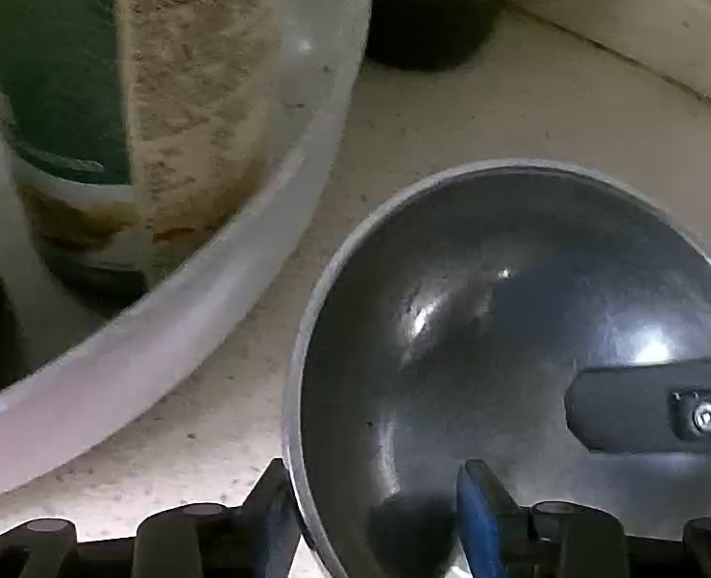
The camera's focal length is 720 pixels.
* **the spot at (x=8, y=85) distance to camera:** 4 in
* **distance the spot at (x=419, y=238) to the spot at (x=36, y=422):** 3 in
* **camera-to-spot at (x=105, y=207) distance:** 5 in
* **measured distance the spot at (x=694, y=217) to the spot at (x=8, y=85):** 9 in
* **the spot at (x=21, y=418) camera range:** 5 in
